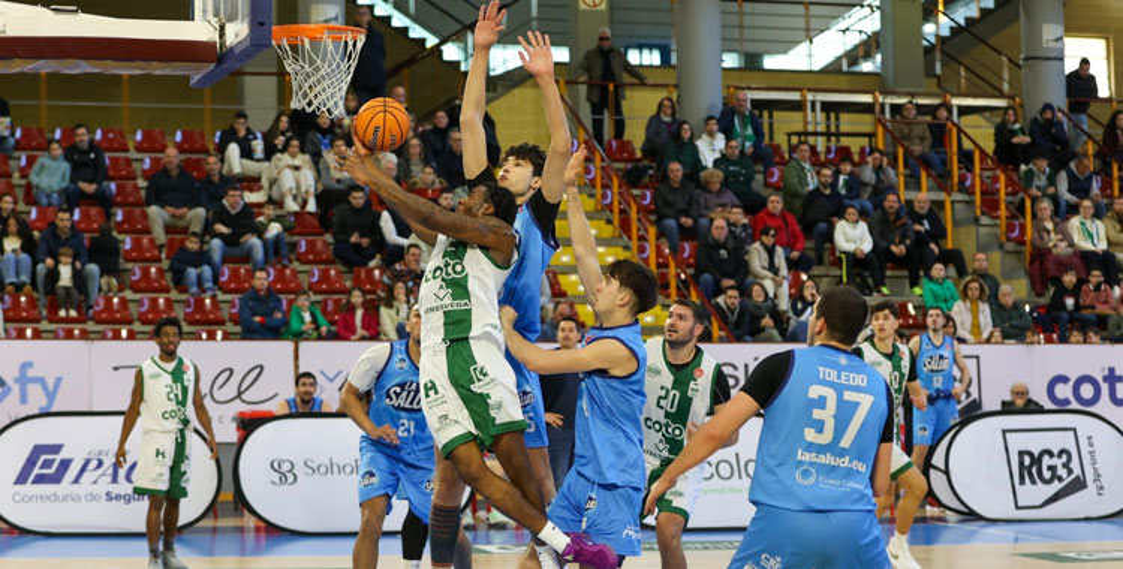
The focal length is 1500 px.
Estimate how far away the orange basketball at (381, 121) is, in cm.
683.2
